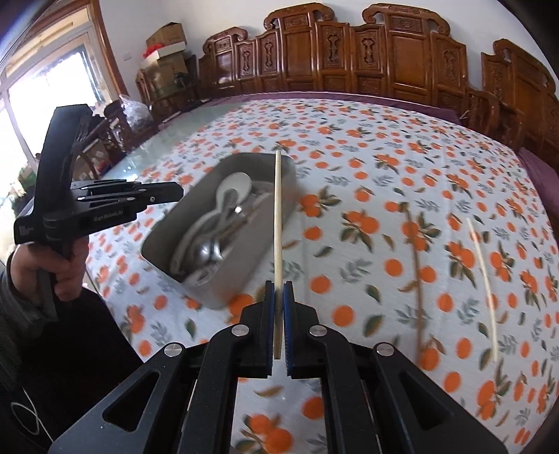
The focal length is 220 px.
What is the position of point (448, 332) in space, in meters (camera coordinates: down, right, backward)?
(0.093, 0.162, -0.142)

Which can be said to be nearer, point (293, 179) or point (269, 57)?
point (293, 179)

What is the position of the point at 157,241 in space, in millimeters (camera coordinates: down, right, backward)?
(8, -150, -236)

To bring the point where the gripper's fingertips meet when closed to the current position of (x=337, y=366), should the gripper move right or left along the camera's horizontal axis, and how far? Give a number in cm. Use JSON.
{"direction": "right", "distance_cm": 1.8}

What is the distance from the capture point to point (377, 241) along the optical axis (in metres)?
0.228

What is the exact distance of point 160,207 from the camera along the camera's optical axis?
361mm

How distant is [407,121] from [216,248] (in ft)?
1.821

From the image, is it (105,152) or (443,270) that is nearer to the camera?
(443,270)

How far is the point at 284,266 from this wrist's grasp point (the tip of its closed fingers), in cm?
10.1

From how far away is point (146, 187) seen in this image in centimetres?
18.3

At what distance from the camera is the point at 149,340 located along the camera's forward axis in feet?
0.638

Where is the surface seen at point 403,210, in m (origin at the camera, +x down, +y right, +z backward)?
(-0.033, 0.165, -0.248)

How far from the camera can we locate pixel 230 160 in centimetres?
31.4

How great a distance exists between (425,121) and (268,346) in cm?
65.4

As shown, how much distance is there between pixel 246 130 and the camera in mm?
523

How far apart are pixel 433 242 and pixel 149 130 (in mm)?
2104

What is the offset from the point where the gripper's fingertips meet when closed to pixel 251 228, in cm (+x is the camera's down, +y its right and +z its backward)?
(-4.4, -2.8, -8.0)

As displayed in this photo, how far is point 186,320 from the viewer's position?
20.7 centimetres

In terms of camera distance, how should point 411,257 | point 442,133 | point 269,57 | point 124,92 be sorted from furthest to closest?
point 124,92, point 269,57, point 442,133, point 411,257

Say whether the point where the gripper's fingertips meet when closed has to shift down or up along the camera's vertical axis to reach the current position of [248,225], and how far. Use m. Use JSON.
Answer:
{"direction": "up", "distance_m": 0.046}

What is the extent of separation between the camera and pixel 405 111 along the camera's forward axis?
1.587 ft

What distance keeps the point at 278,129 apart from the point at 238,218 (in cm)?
32.4

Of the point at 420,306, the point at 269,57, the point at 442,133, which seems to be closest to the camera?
the point at 420,306

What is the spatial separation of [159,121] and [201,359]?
1.992 meters

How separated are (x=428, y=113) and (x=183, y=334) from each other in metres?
1.219

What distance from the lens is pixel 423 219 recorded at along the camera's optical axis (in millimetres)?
232
